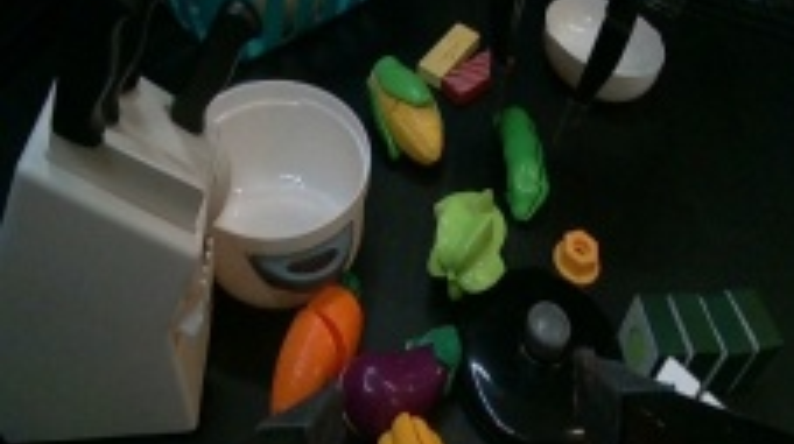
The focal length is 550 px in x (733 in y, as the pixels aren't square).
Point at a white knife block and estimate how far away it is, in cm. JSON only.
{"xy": [106, 263], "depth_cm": 21.6}
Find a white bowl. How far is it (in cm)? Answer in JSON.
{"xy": [575, 22], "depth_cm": 55.8}
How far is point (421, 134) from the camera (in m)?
0.410
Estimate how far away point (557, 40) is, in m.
0.502
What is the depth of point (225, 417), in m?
0.300
